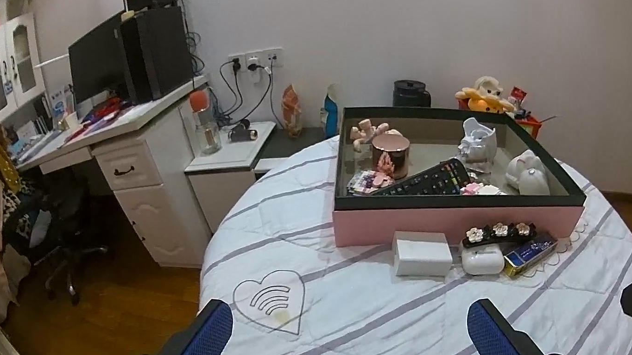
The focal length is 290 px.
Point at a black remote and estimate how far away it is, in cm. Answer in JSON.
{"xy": [445, 179], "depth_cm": 31.5}
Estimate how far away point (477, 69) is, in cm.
104.2
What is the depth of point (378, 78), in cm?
111.2
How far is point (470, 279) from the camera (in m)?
0.240
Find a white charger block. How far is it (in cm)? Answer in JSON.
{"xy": [422, 254], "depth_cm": 24.2}
